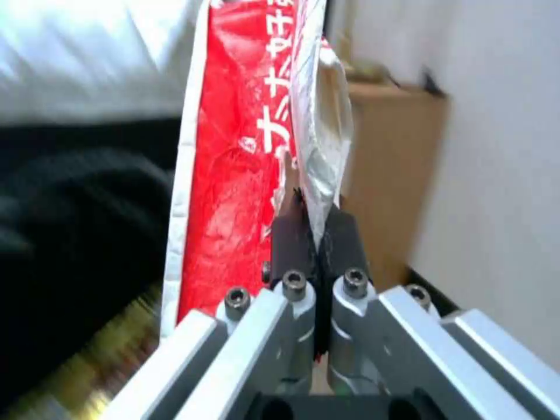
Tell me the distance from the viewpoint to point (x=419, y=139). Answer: 28.7 inches
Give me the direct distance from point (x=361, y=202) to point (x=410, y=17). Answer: 16.3 inches
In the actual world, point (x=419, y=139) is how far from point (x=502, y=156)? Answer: 7.0 inches
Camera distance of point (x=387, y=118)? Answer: 25.0 inches
